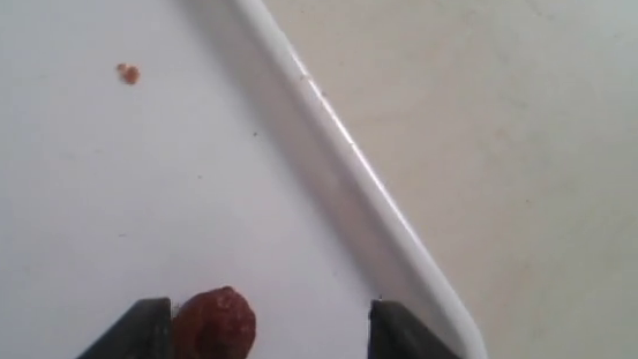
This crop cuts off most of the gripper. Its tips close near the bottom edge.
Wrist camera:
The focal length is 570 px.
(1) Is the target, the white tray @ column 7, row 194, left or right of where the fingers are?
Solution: Left.
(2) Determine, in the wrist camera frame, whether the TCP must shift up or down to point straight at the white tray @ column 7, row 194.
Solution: Up.
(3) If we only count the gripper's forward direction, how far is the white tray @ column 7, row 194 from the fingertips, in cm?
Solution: Estimated 5.2 centimetres.
